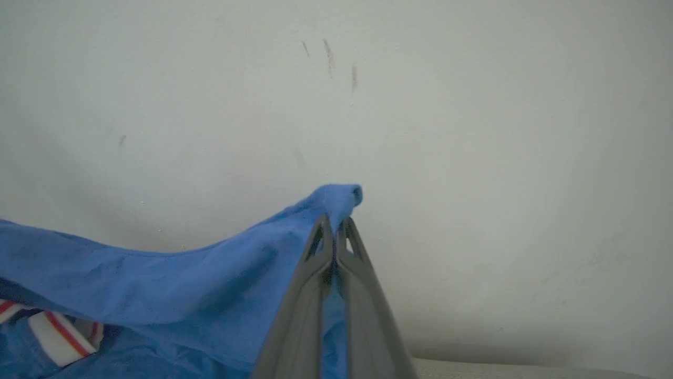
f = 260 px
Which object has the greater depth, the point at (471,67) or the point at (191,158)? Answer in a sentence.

As for the point at (471,67) and the point at (191,158), the farther away is the point at (191,158).

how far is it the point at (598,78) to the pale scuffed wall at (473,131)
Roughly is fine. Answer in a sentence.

Measured in 3D, the distance from the point at (598,78) to the pale scuffed wall at (473,131) is 0.08 m.

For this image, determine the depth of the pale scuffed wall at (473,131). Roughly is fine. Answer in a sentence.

The estimated depth of the pale scuffed wall at (473,131) from the camera is 0.19 m.

